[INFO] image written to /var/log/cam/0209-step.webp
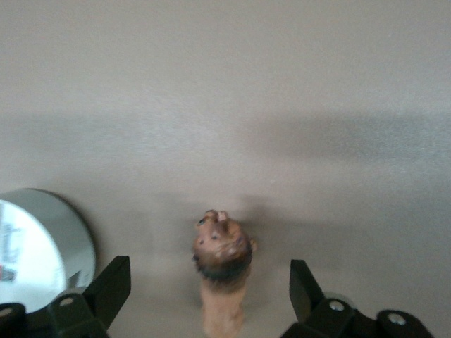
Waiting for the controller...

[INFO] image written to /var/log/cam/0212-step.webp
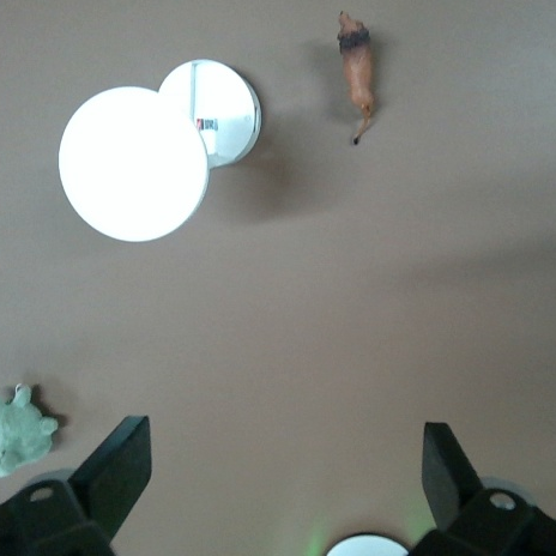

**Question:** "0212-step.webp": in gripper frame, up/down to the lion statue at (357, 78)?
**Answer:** up by 23.8 cm

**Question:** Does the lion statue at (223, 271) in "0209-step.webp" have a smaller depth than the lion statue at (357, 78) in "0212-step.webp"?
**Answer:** yep

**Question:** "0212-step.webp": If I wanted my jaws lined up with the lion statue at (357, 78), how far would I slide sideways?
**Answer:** right by 5.3 cm

